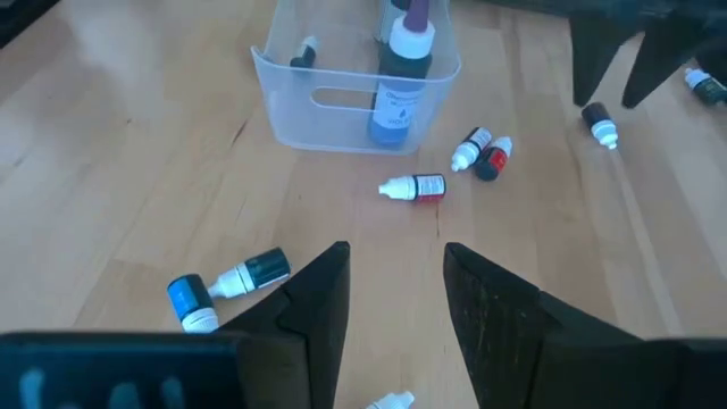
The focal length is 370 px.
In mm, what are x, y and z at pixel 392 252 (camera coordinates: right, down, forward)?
(19, 33, 251)

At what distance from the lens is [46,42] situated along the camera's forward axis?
33.5cm

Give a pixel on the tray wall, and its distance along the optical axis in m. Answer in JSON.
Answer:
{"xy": [342, 103], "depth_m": 0.259}

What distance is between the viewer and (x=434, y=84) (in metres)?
0.235

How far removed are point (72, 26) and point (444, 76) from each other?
364mm

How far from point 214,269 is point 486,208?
200 mm

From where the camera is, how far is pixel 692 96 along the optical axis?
1.297 feet

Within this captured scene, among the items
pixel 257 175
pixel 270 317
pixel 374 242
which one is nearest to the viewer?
pixel 270 317

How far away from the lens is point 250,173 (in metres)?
0.276

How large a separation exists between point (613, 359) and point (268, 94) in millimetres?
246

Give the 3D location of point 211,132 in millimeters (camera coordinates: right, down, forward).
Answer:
(-124, -59, 294)

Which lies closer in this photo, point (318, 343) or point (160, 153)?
point (318, 343)

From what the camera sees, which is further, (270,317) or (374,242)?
(374,242)

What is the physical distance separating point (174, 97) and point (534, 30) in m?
0.408

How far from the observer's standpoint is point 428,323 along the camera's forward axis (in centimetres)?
22.7

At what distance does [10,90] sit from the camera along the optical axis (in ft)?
0.975

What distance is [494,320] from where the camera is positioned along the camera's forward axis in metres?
0.073

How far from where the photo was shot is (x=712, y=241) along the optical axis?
28.7 centimetres
